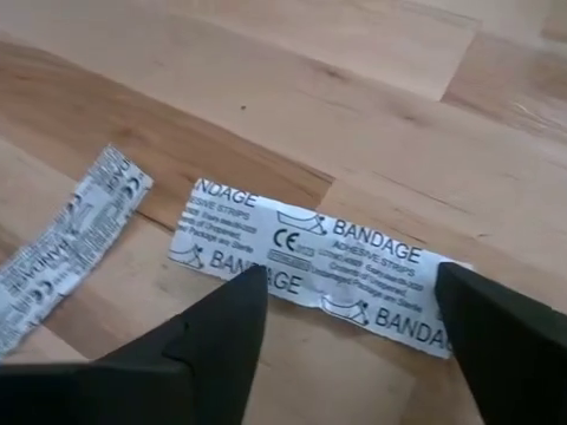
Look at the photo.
Could you estimate how far the flat bandage sachet near x=315, y=266 is from the camera? 115 millimetres
Q: distance between the spot at pixel x=268, y=193 and the flat bandage sachet near x=315, y=266? 30 millimetres
If you measured straight from the spot at pixel x=199, y=67 to the spot at pixel x=13, y=69 with a ruler, what would you get? 90 millimetres
Give an estimate of the distance between the spot at pixel x=292, y=58 and the spot at pixel x=78, y=216. 98 millimetres
The spot at pixel x=36, y=37 and the spot at pixel x=199, y=67: which one is nearer to the camera? the spot at pixel x=199, y=67
Find the distance between the spot at pixel x=136, y=187 and the spot at pixel x=36, y=37. 108 millimetres
Estimate how far from the lens the spot at pixel x=268, y=193 is. 129 millimetres
